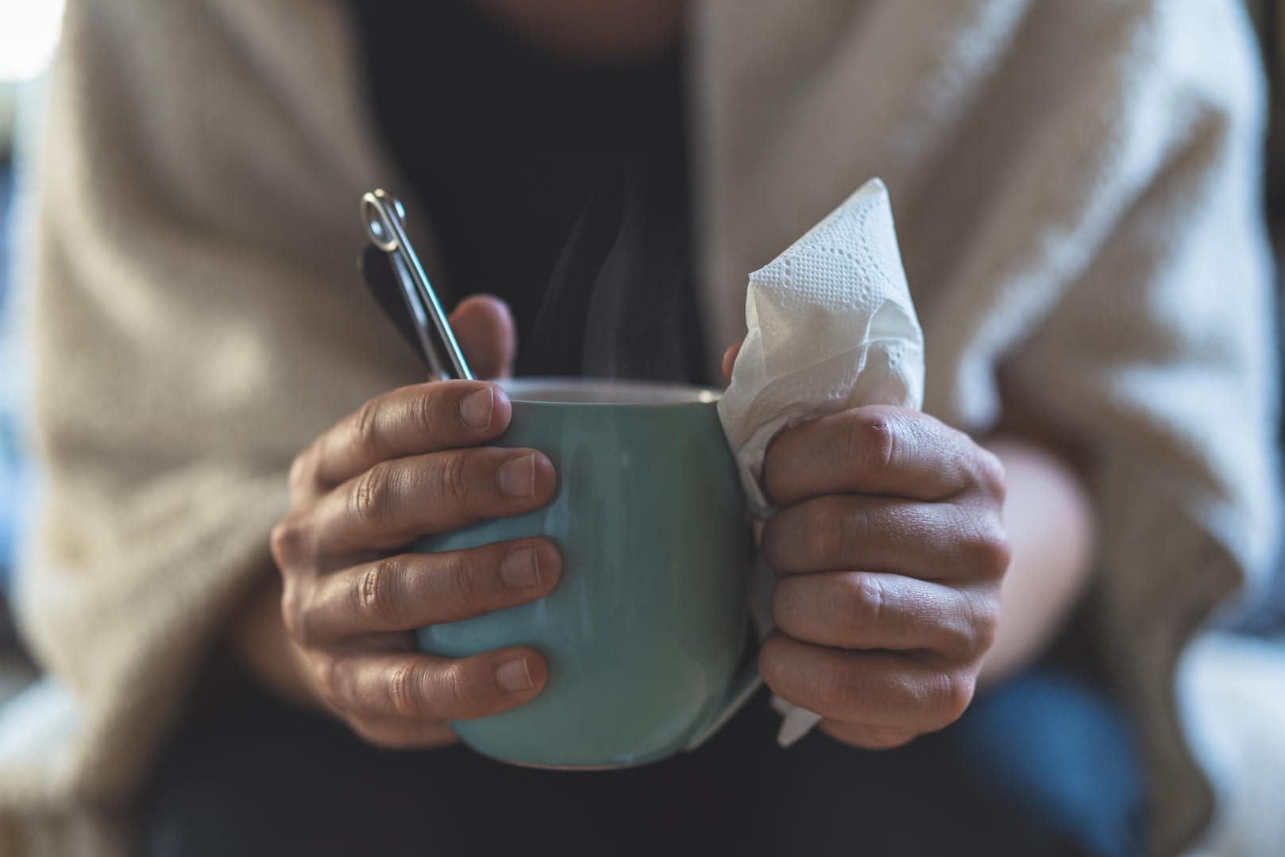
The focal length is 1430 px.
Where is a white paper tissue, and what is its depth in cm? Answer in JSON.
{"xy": [823, 353], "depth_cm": 34.3}
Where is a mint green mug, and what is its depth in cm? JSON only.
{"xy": [619, 580], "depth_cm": 34.9}
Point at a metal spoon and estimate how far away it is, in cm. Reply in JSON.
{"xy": [410, 289], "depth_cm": 36.5}
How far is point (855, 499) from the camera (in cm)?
35.0
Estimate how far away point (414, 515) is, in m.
0.35
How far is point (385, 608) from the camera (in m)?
0.36
